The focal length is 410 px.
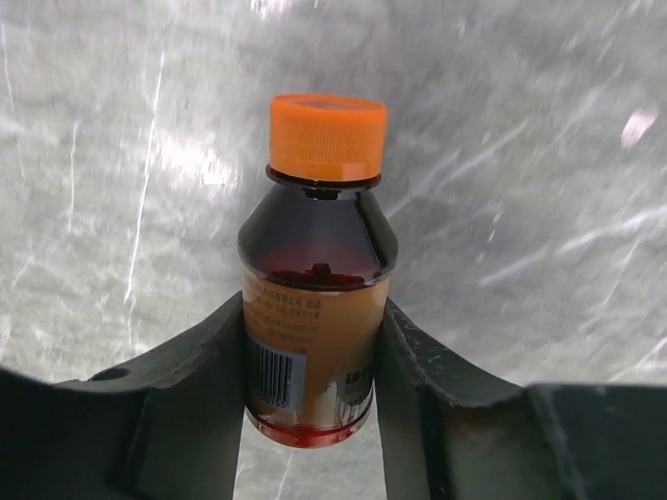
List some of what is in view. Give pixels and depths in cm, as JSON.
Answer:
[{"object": "orange cap", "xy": [327, 140], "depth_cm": 9.0}]

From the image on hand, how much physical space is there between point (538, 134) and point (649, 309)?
0.287ft

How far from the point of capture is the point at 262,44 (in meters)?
0.115

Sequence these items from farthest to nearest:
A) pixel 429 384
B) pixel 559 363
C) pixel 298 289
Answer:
pixel 559 363 → pixel 298 289 → pixel 429 384

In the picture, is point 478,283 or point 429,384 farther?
point 478,283

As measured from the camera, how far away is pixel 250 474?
0.200 meters

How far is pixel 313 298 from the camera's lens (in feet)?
0.325

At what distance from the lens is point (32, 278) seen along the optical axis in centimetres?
15.0

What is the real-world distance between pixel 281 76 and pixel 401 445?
102mm

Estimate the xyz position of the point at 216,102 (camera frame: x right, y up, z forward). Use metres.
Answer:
(-0.035, 0.045, 0.122)

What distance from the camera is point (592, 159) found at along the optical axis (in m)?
0.129

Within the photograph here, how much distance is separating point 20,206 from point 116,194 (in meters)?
0.034

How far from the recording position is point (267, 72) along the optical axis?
0.118 m

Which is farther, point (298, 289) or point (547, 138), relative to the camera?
point (547, 138)

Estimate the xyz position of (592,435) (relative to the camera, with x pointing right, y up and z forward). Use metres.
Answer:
(0.020, -0.014, 0.031)

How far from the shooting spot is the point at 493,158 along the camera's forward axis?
0.129 metres

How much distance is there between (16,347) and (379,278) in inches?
6.18

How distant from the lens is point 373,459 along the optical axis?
7.67 inches
